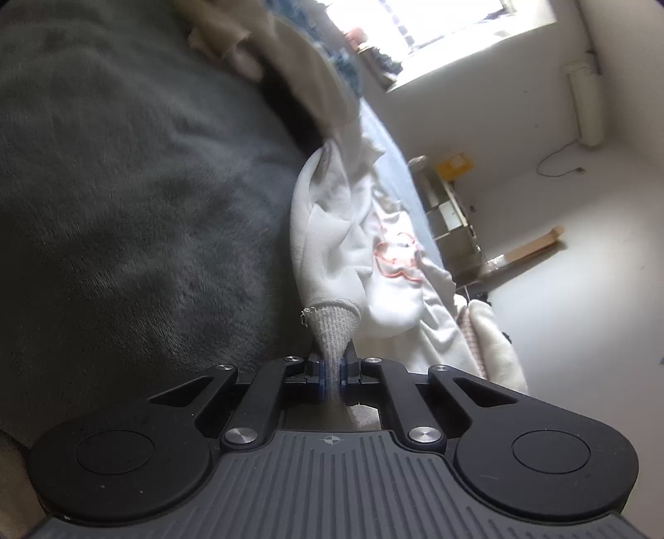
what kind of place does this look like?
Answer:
a room with a bed
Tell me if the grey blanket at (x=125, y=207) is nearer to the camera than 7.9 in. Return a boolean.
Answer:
true
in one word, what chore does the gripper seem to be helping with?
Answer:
folding
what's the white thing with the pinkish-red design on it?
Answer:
it's a piece of clothing that looks like a sweatshirt.
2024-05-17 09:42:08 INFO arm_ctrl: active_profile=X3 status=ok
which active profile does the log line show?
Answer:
profile X3
